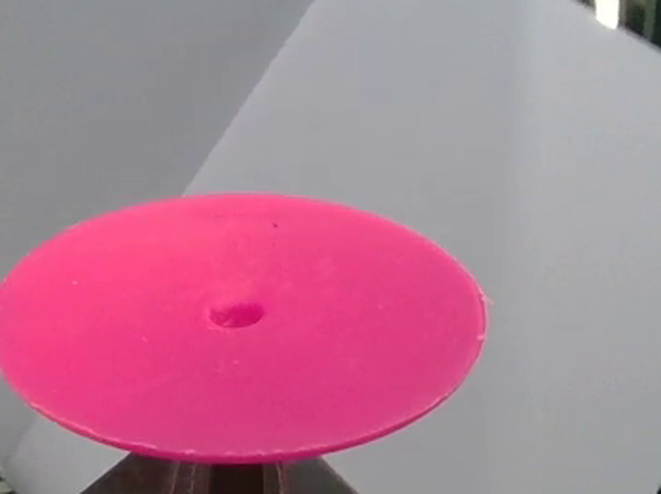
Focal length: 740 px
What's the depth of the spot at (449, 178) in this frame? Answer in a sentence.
The spot at (449, 178) lies at roughly 90.9 cm from the camera.
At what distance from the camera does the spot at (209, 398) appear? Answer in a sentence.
From the viewpoint of this photo, the spot at (209, 398) is 9.4 cm away.
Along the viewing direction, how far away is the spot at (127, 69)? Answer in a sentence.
Relative to the camera, the spot at (127, 69) sits at a depth of 78.6 cm.
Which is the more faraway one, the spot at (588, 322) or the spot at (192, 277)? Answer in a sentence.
Between the spot at (588, 322) and the spot at (192, 277), the more distant from the lens is the spot at (588, 322).
